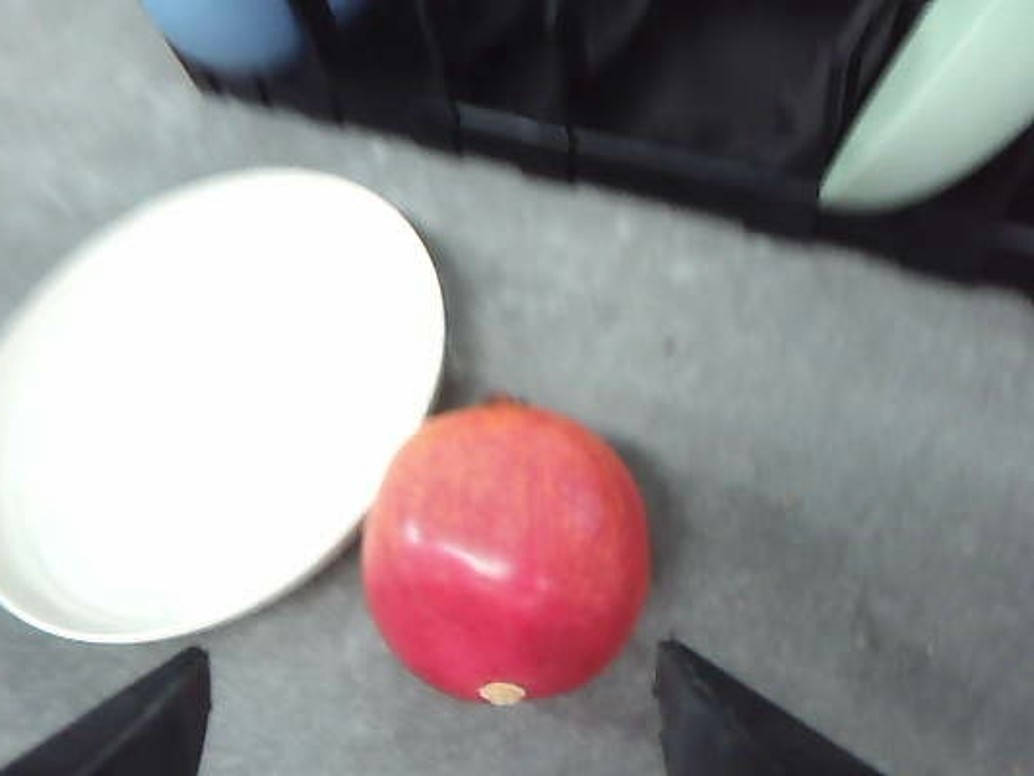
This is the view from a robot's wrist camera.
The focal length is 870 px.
<question>For this photo, is the glossy red pomegranate or the plate closer to the camera?</question>
<answer>glossy red pomegranate</answer>
<question>Could you tell me whether the glossy red pomegranate would fit into a gap 100 millimeters wide? Answer yes or no.</question>
<answer>Yes</answer>
<question>How far is the desk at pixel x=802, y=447 from where the picture was taken, in mm?</question>
<answer>263</answer>
<question>Give an estimate of the distance between the plate at pixel x=191, y=398 and the desk. Use mm.</question>
<answer>229</answer>
